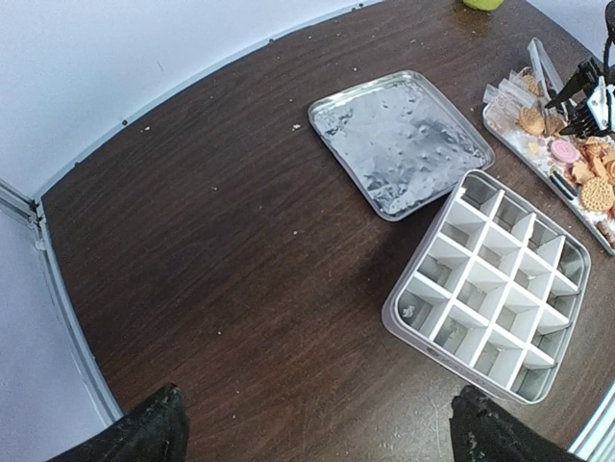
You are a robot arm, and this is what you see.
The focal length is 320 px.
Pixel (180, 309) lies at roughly 12.4 in from the camera.
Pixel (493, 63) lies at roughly 17.3 in from the camera.
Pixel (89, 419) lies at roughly 10.5 in from the camera.
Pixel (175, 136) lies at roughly 15.3 in from the camera.
